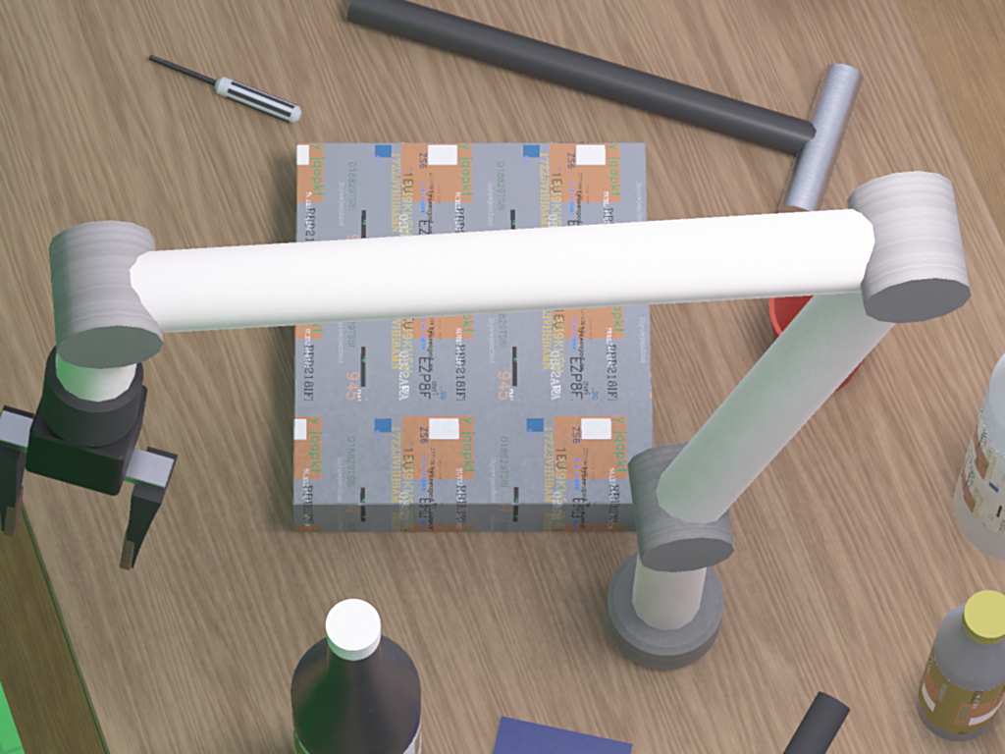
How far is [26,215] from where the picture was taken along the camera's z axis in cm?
276.9

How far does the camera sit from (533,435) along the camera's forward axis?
2.661 meters

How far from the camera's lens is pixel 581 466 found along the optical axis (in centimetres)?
265.3

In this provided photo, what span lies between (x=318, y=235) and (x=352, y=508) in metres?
0.187

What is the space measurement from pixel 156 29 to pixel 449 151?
23.2 centimetres

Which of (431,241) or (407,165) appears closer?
(431,241)

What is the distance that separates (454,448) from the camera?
104.59 inches

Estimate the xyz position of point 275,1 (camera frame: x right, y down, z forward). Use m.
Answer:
(-0.153, -0.253, 2.835)

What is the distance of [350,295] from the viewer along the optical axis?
7.200 ft

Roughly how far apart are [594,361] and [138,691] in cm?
35.6

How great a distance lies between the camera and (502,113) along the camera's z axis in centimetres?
280.6

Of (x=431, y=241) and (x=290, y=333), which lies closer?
(x=431, y=241)

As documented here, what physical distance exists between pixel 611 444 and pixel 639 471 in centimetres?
17.6

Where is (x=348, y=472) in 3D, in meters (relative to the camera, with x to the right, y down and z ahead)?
(-0.097, 0.060, 2.649)

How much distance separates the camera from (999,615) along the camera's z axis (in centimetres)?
249.9

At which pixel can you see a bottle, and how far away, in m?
[355,689], 2.396 m

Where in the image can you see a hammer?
[645, 90]

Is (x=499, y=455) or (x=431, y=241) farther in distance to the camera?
(x=499, y=455)

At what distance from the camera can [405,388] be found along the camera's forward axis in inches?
105.20
